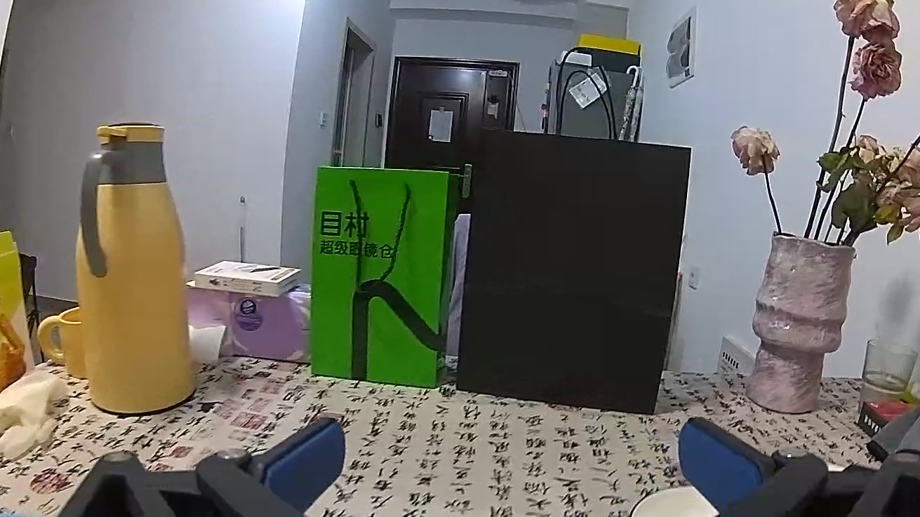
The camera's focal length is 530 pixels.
Query: Which horizontal direction does the yellow jug take toward the green paper bag at pixel column 381, row 223 in this image, right or left?
A) right B) left
Result: A
Query: The pink vase stays where it is. Does the yellow jug need to be moved left or right to reach it?
A) right B) left
Result: A
